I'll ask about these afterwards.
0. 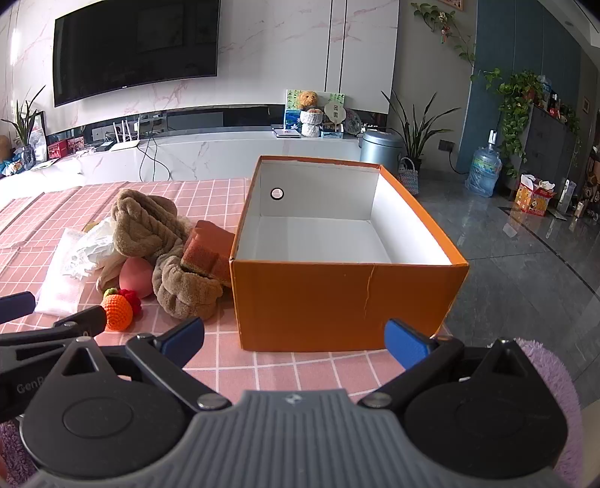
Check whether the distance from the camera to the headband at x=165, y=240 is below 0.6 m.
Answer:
Yes.
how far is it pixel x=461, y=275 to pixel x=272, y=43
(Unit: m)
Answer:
About 1.75 m apart.
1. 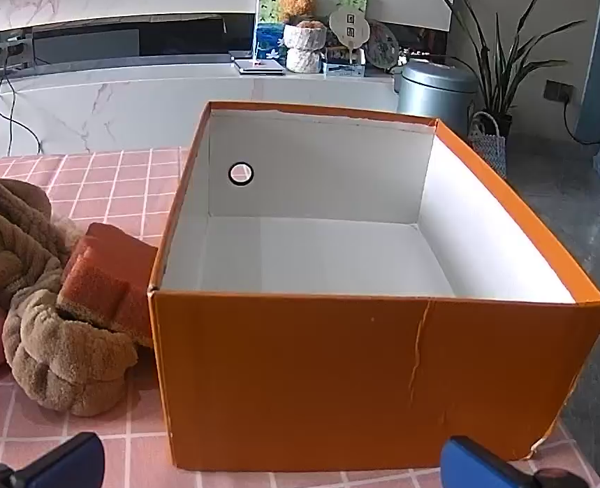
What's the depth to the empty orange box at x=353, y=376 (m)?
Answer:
That's 0.22 m.
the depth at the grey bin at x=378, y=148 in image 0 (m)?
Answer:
It's about 1.41 m away.
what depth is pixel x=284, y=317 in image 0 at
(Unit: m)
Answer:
About 0.23 m from the camera.
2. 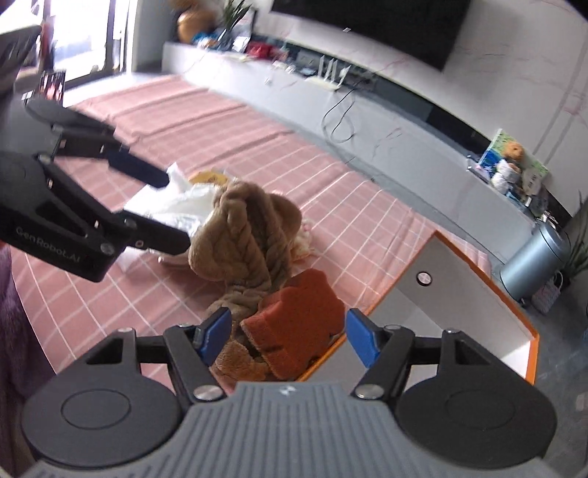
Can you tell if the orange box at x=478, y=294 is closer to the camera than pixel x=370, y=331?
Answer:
No.
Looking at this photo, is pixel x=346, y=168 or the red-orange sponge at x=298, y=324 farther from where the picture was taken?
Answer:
Looks like pixel x=346, y=168.
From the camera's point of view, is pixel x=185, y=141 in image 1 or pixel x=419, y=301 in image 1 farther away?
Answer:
That would be pixel x=185, y=141 in image 1.
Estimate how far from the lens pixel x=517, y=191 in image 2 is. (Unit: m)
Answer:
1.09 m, roughly.
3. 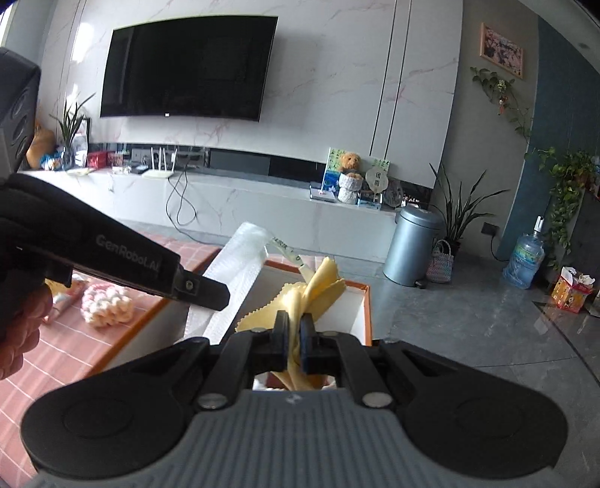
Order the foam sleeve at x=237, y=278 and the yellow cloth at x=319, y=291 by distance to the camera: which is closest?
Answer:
The closer one is the yellow cloth.
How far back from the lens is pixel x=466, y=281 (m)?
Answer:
About 1.57 m.
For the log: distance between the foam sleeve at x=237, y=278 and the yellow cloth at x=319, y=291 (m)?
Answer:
The distance is about 0.07 m.
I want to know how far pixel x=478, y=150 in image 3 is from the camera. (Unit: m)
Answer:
It's about 1.50 m away.
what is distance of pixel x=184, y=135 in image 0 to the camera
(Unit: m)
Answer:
Around 1.56 m.
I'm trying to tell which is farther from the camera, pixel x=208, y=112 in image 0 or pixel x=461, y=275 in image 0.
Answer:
Pixel x=208, y=112 in image 0 is the farther one.
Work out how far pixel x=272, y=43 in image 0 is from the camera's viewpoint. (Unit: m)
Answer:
Estimated at 1.35 m.
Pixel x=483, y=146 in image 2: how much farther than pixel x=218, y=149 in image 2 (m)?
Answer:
Depth difference is 0.72 m.
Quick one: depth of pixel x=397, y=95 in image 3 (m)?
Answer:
Roughly 1.42 m from the viewpoint.
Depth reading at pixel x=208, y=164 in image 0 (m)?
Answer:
Depth: 1.51 m.
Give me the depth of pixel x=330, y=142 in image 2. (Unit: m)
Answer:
Around 1.53 m.
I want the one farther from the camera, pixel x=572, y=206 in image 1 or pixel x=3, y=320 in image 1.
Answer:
Pixel x=572, y=206 in image 1 sits farther back.
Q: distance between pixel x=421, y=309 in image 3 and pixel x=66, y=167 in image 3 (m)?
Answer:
Close to 2.52 m.
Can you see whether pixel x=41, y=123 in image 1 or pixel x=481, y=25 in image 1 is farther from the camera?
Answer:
Probably pixel x=481, y=25 in image 1.
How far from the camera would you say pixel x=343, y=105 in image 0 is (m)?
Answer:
Approximately 1.62 m.
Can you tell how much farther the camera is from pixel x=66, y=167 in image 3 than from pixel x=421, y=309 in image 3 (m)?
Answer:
0.25 m farther.
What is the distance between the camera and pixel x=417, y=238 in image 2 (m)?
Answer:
The camera is 0.46 m from pixel x=417, y=238 in image 2.
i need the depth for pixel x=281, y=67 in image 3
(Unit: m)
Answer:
I'd estimate 1.39 m.
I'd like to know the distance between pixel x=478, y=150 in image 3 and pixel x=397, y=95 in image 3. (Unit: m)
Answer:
About 0.68 m apart.
